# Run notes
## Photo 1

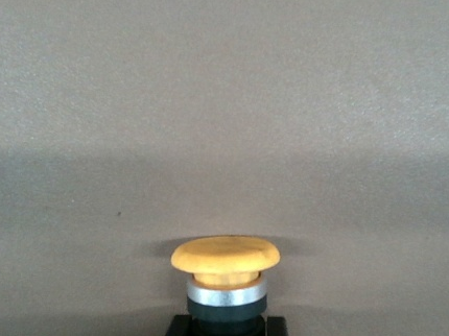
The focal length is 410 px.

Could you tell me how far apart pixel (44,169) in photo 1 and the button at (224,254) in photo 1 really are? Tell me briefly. I get 8.0 cm.
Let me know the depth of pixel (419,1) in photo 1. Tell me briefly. About 15.8 cm.
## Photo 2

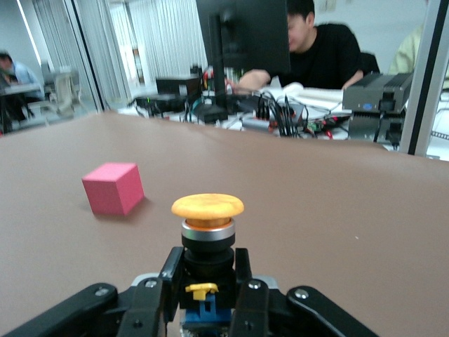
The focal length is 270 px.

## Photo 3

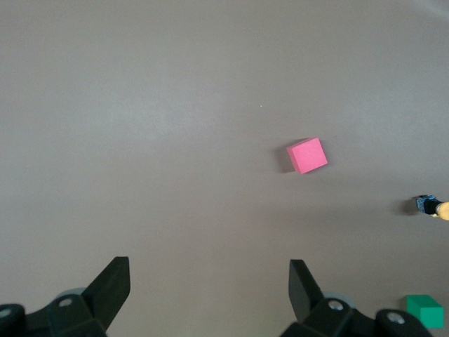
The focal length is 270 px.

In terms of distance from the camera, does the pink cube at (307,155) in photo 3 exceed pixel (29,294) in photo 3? No
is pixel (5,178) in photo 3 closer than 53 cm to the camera No
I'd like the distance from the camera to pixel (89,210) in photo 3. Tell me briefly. Maybe 66.9 cm.
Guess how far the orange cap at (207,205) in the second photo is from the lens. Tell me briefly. I'd estimate 13.4 cm.
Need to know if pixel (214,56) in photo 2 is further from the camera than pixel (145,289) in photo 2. Yes
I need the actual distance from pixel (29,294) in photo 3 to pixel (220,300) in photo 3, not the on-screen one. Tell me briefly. Around 49.8 cm, point to point.
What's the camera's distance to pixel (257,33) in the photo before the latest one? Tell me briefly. 85.9 cm from the camera.
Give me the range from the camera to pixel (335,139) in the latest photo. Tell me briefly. Its depth is about 62.3 cm.
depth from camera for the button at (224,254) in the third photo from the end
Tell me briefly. Approximately 13.3 cm.
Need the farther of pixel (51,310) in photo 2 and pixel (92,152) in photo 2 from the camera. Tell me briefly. Pixel (92,152) in photo 2 is deeper.
